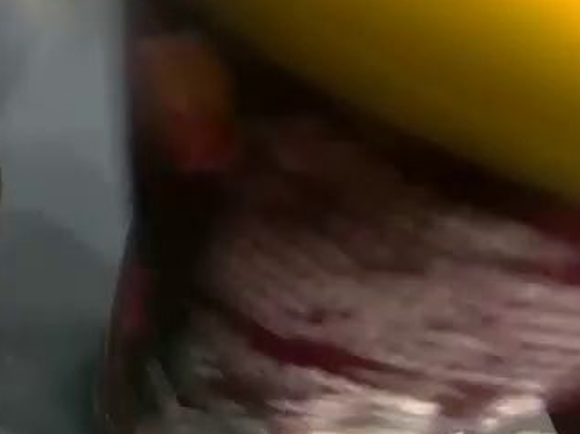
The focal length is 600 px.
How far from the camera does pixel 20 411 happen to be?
7.61 inches

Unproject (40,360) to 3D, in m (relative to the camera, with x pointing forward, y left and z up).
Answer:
(0.203, 0.088, -0.051)

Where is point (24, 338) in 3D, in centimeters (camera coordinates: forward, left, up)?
(20.5, 9.5, -4.4)

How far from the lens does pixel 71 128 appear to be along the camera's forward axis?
0.256 m

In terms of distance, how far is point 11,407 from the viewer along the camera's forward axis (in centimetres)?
19.3

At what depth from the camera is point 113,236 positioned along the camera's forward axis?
233 mm

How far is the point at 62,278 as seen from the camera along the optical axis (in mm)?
219

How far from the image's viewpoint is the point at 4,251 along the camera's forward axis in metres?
0.219

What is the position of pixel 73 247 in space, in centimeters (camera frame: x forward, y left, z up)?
(22.7, 8.5, -1.3)

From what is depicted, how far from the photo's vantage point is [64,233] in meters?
0.229

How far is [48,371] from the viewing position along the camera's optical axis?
0.202 metres

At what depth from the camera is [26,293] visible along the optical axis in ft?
0.698
